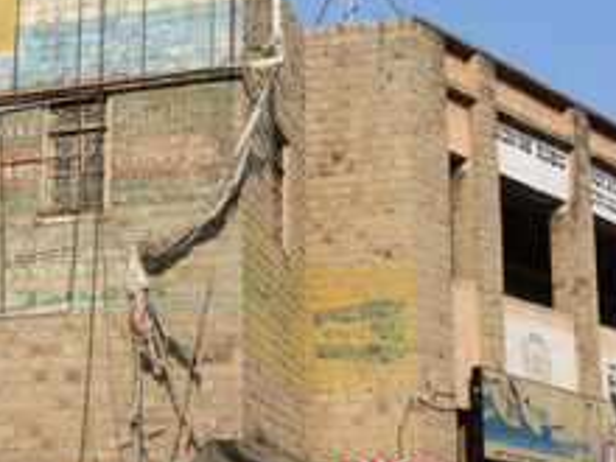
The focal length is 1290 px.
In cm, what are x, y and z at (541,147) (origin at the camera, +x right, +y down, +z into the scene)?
(501, -180, 2909)

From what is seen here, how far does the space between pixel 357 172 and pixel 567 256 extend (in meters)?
7.05

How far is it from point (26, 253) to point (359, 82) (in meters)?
7.57

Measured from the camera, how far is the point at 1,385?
2025 centimetres

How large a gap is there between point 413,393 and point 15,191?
306 inches

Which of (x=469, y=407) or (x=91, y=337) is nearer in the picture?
(x=91, y=337)

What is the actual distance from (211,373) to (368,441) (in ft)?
14.4

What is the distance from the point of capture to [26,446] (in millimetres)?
19923

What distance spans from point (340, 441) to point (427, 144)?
5826mm

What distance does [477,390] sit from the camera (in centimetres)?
2486

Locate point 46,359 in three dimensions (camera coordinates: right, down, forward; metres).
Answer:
(-4.15, 2.04, 20.20)

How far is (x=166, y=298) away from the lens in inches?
795

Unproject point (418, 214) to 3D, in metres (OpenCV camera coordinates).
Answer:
(1.98, -0.30, 24.02)

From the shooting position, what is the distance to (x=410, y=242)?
23.7 meters

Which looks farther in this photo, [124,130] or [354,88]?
[354,88]

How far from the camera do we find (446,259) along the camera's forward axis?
2466 centimetres

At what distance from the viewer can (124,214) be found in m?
20.6

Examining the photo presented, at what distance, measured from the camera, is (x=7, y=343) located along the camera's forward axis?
2043cm

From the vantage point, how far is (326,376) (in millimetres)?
23554

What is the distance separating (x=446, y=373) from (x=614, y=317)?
13280 millimetres

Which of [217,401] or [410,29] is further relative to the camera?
[410,29]
